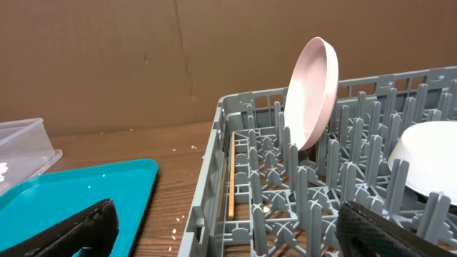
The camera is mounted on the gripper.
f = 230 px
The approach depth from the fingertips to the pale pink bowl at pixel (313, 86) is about 33.3cm.
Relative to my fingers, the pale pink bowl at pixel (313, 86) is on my right.
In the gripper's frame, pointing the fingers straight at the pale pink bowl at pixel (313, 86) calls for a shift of 15.1cm to the right and 3.2cm down.
